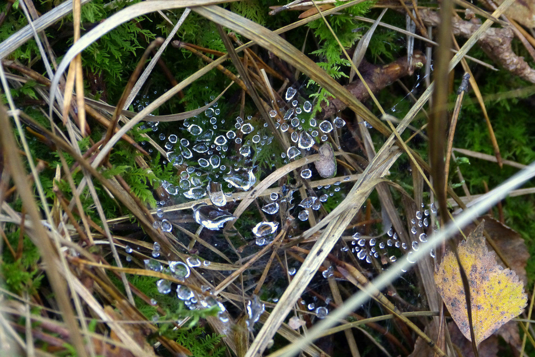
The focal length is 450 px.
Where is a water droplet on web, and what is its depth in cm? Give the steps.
Pixel: (211, 215)
Endpoints: (193, 214), (235, 217)
Apparent span = sqrt((235 - 193)^2 + (217 - 214)^2) = 42 px
Physical span ≈ 1.1 cm
Depth = focal length * physical span / apparent span = 450 * 1.1 / 42 = 11.8 cm
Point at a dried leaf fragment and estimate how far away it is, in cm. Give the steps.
Pixel: (483, 288)
Endpoints: (459, 243), (497, 329)
Apparent span = sqrt((497 - 459)^2 + (329 - 243)^2) = 94 px
Physical span ≈ 2.4 cm
Depth = focal length * physical span / apparent span = 450 * 2.4 / 94 = 11.5 cm
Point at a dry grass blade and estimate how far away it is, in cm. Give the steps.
Pixel: (288, 57)
Endpoints: (196, 7), (389, 130)
Apparent span = sqrt((389 - 196)^2 + (130 - 7)^2) = 229 px
Physical span ≈ 5.4 cm
Depth = focal length * physical span / apparent span = 450 * 5.4 / 229 = 10.6 cm
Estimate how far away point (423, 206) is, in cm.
12.5
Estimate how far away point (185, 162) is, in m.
0.123
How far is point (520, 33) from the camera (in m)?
0.134
